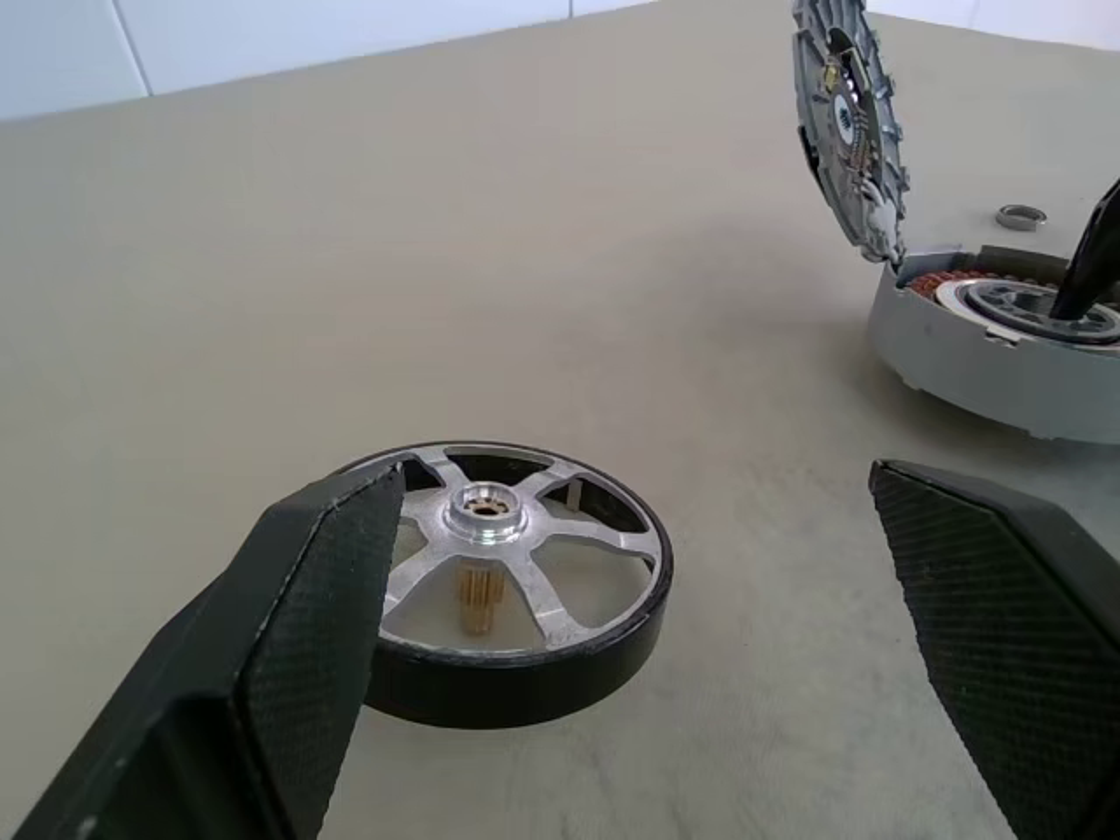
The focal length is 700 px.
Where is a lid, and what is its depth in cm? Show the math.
Location: (849, 132)
Edges: (801, 138), (898, 124)
Apparent span = sqrt((898 - 801)^2 + (138 - 124)^2) = 98 px
Physical span: about 2.8 cm
Distance from the camera = focal length * physical span / apparent span = 700 * 2.8 / 98 = 20.0 cm
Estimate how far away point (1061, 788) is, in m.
0.064
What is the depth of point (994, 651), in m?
0.073
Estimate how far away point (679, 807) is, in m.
0.130
